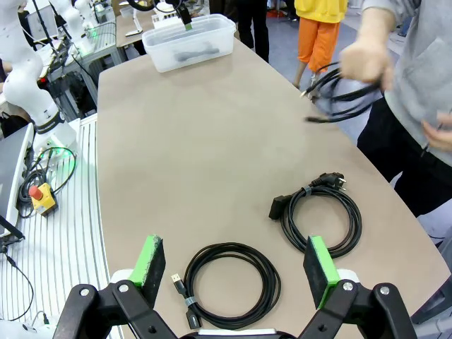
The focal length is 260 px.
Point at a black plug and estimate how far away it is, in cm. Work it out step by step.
Location: (280, 203)
Opposite edges: (272, 218), (284, 195)
Size in the image = √((284 - 272)² + (218 - 195)²) = 26 px
True size ≈ 4.7 cm
Distance = focal length · true size / size in the image = 260 · 4.7 / 26 = 47.0 cm
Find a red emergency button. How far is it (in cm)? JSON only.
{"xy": [33, 191], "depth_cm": 63.6}
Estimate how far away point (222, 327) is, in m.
0.348
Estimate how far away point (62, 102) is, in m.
1.886
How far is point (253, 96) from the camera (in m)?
0.707
